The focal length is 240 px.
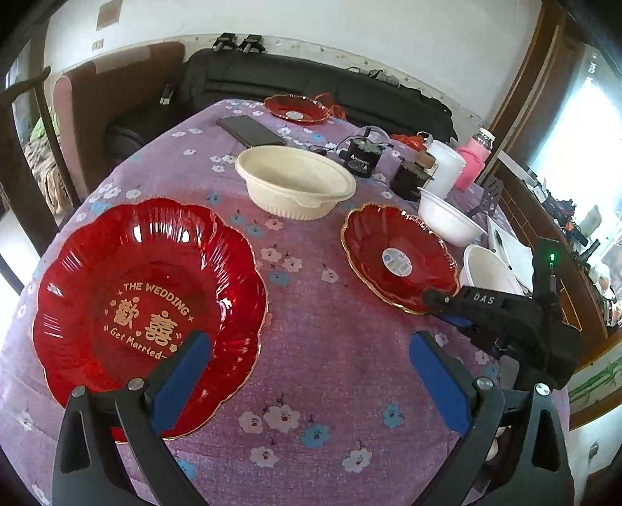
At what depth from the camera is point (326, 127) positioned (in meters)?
0.512

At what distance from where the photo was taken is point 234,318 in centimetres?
17.2

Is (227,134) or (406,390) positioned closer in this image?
(406,390)

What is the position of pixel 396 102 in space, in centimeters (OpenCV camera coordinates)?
(53.7, -99.1, 117.1)

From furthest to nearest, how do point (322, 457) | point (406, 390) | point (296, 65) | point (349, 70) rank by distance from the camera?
point (349, 70) > point (296, 65) > point (406, 390) > point (322, 457)

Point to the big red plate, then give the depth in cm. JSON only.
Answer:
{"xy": [148, 308], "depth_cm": 17.1}

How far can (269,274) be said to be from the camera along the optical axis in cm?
23.1

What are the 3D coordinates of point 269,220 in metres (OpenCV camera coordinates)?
(-0.048, -0.049, 0.276)

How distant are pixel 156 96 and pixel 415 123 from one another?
164.6cm

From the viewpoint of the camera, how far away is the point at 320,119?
495 mm

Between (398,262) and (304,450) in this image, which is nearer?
(304,450)

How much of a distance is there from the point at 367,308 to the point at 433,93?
5.848ft

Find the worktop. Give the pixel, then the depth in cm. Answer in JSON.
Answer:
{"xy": [331, 370], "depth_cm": 18.8}

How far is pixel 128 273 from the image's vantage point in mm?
180

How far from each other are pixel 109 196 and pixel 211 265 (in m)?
0.190

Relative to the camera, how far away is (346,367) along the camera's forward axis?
19.3 cm

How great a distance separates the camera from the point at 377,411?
0.172m

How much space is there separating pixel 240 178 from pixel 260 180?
0.110 meters

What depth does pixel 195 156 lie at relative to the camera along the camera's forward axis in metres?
0.318
